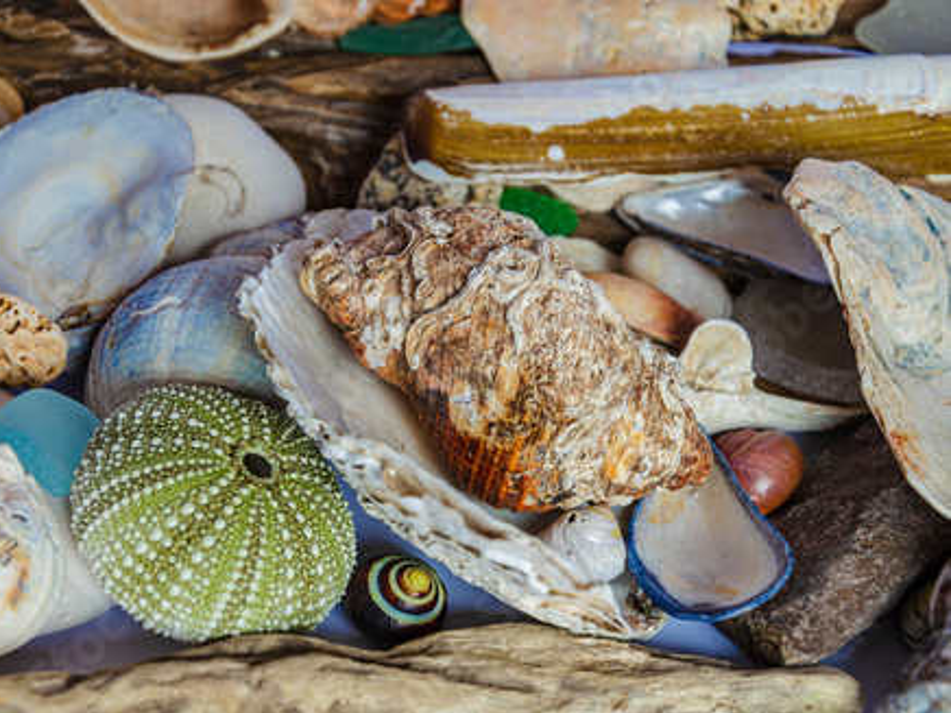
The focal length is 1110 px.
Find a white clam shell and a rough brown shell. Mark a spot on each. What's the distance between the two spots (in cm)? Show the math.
White clam shell: pixel (411, 461), depth ≈ 15.5 cm
Rough brown shell: pixel (511, 360), depth ≈ 15.9 cm
Gap in the image plane ≈ 2.0 cm
Depth gap = 15.9 - 15.5 = 0.4 cm
Total distance = sqrt(gap in the image plane^2 + depth gap^2) = sqrt(2.0^2 + 0.4^2) = 2.0 cm
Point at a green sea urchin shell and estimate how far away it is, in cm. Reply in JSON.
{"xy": [212, 515], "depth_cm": 15.5}
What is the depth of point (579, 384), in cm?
16.0
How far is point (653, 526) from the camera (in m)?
0.17
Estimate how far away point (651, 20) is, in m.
0.21
